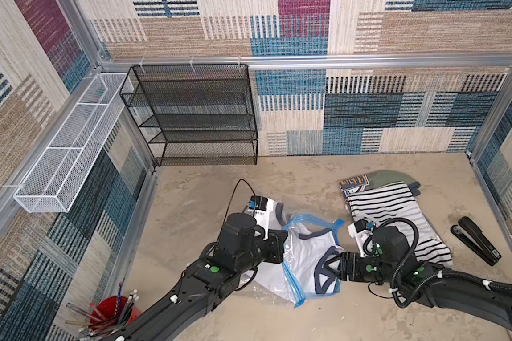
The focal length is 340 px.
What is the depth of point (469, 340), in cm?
83.3
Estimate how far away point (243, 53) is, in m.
0.954
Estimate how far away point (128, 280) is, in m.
0.967
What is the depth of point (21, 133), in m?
0.692
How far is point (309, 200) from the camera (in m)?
1.117
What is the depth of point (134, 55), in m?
0.950
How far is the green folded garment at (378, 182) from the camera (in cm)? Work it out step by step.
Edge pixels: (338, 182), (419, 183)
True size ≈ 26.5 cm
Size in the image = √((419 − 338)² + (183 − 182)²) = 81 px
Depth = focal length × true size / size in the image = 340 × 26.5 / 81 = 111.2 cm
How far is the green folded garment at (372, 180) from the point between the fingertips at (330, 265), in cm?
38.1
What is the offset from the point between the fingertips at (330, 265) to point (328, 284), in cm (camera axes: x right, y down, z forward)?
-0.6, 5.1, 0.8
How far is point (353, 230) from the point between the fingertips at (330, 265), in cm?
11.3
